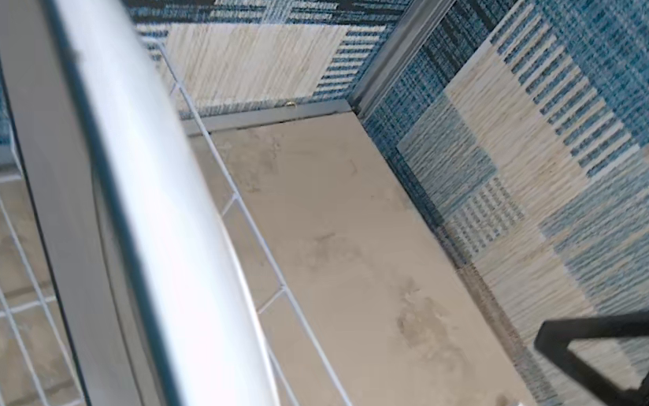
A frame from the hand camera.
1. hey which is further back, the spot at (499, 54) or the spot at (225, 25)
The spot at (499, 54)
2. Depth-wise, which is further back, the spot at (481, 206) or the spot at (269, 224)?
The spot at (481, 206)
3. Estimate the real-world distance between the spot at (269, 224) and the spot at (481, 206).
0.317 m
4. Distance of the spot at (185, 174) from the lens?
0.056 m
